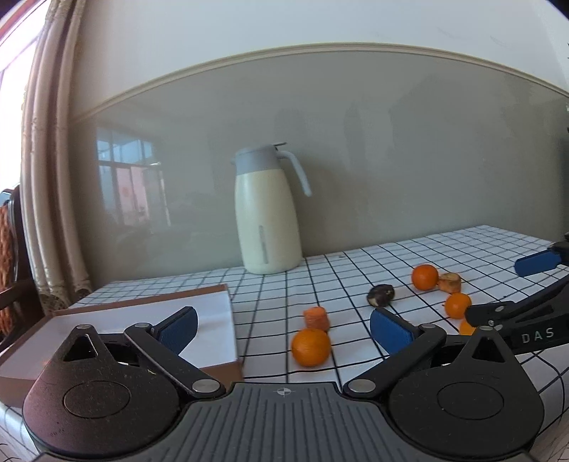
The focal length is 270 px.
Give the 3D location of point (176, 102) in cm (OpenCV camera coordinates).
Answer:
(-29.2, -38.7, 60.3)

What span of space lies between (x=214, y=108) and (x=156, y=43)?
0.35m

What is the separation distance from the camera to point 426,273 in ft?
1.11

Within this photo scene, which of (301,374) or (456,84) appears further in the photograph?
(456,84)

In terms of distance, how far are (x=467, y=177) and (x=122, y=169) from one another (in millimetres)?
998

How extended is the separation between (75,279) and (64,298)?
2.76 inches

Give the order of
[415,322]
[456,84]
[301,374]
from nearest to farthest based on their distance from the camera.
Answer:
1. [301,374]
2. [415,322]
3. [456,84]

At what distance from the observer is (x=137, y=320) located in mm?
358

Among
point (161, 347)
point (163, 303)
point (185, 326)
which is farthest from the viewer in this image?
point (163, 303)

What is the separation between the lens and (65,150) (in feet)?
1.82

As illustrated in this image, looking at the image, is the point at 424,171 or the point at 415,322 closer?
the point at 415,322

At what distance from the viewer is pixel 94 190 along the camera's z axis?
0.64 metres

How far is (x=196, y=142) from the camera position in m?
0.62

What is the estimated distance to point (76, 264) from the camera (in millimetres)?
606

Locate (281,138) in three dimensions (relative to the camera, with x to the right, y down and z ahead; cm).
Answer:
(-0.8, -26.4, 62.1)

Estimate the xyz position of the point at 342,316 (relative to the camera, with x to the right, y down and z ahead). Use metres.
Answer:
(0.075, 0.093, 0.330)

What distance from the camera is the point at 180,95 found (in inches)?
23.61

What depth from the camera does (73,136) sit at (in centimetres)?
61.0

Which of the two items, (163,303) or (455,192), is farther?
(455,192)

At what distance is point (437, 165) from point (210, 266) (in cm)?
67.8

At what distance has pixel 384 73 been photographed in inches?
22.93

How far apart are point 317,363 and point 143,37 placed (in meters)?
0.98

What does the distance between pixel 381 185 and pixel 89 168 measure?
0.85 m
